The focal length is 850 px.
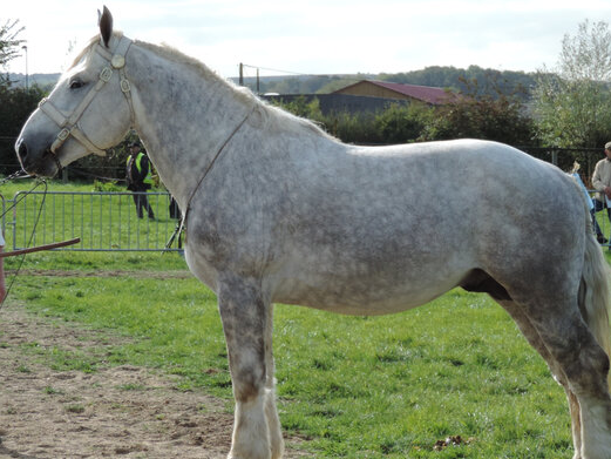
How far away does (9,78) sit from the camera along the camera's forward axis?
3459 cm

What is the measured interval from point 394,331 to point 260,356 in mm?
4422

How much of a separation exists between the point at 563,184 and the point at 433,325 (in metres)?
4.88

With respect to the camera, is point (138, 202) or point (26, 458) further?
point (138, 202)

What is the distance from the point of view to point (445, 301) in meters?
11.5

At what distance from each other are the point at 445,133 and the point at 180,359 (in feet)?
76.6

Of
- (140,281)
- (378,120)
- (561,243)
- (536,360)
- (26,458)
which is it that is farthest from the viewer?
(378,120)

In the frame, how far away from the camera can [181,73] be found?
17.8 ft

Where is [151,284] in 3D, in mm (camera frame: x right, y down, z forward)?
(-2344, 843, 13063)

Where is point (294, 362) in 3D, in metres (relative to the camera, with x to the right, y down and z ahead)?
(-0.10, 1.29, 8.28)

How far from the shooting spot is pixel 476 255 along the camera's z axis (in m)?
4.98

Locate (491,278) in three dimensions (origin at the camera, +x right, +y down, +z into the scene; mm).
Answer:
(1149, 303, 5193)

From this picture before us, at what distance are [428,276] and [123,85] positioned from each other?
2216 mm

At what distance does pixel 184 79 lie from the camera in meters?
5.41

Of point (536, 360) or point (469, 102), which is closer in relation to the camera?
point (536, 360)

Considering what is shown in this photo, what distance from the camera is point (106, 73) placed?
5.31m

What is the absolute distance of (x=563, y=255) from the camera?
16.2 feet

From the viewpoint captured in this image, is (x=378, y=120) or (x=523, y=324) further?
(x=378, y=120)

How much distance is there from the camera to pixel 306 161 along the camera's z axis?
5.16 meters

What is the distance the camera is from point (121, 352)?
9.01 metres

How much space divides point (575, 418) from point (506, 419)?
3.26 feet

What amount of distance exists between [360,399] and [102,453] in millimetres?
2166

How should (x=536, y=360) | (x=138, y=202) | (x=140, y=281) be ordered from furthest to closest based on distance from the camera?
1. (x=138, y=202)
2. (x=140, y=281)
3. (x=536, y=360)
